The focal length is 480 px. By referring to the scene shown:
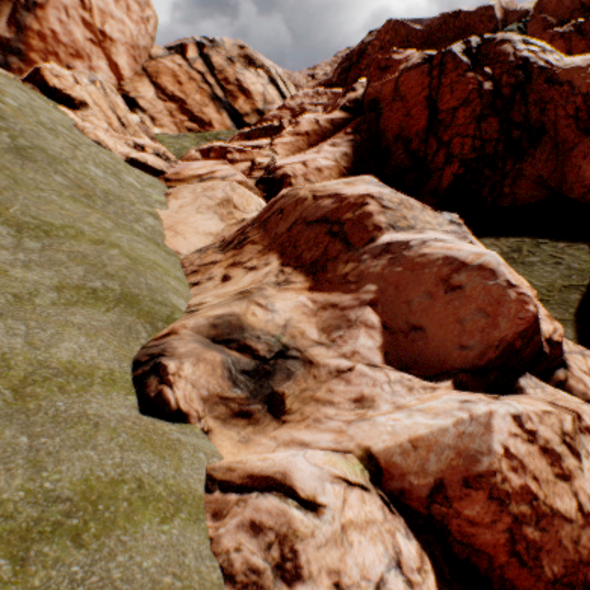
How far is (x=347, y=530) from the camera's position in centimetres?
792

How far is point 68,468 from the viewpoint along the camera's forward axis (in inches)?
298

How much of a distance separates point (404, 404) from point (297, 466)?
2.97 m

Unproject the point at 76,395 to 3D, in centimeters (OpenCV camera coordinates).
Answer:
(-402, 184, 895)

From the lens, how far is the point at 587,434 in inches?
430

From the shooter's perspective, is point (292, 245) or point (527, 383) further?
point (292, 245)

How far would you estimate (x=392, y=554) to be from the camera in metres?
8.01

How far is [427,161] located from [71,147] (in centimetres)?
2165

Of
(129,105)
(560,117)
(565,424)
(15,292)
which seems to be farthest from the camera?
(129,105)

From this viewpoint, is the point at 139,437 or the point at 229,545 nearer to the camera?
the point at 229,545

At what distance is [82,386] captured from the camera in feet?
30.4

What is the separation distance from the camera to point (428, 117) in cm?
3237

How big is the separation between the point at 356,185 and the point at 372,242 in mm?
3556

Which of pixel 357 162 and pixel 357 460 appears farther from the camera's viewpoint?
pixel 357 162

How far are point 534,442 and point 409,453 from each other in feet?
7.97

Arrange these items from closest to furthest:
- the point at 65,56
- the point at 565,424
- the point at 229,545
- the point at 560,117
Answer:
the point at 229,545
the point at 565,424
the point at 560,117
the point at 65,56

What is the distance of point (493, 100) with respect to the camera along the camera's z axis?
30.8 m

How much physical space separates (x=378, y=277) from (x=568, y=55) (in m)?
53.6

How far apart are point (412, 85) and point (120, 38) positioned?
1216 inches

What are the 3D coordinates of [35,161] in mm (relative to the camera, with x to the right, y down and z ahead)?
(-9304, -4833, 17262)

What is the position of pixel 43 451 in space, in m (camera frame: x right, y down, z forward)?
(-3.96, 2.45, 7.67)

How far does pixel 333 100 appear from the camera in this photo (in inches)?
2005

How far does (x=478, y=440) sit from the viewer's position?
9.04 meters
